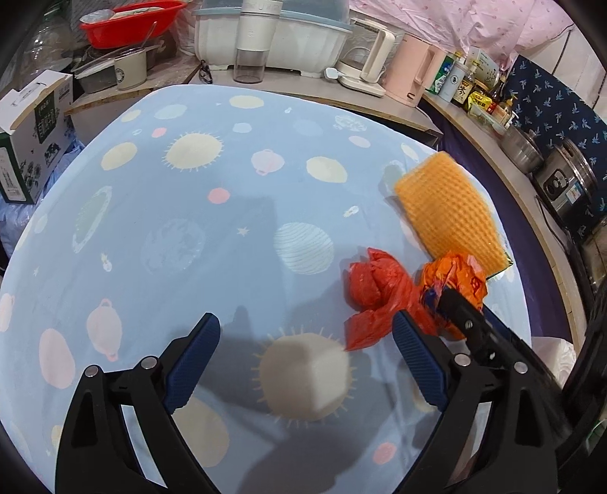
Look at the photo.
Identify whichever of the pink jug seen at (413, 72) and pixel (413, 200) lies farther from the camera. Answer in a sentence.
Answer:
Between pixel (413, 200) and the pink jug seen at (413, 72), the one that lies farther from the camera is the pink jug seen at (413, 72).
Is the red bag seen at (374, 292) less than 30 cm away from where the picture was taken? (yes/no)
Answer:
Yes.
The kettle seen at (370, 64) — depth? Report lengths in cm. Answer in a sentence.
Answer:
The kettle seen at (370, 64) is at a depth of 47.6 cm.
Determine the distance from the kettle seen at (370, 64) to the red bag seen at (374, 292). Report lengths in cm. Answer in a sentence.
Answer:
Between the kettle seen at (370, 64) and the red bag seen at (374, 292), the distance is 63.3 cm.
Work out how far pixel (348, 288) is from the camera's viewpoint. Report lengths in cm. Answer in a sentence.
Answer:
From the viewpoint of this photo, pixel (348, 288) is 17.3 cm away.
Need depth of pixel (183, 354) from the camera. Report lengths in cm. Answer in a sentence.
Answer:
Measured from the camera, pixel (183, 354) is 7.6 cm away.
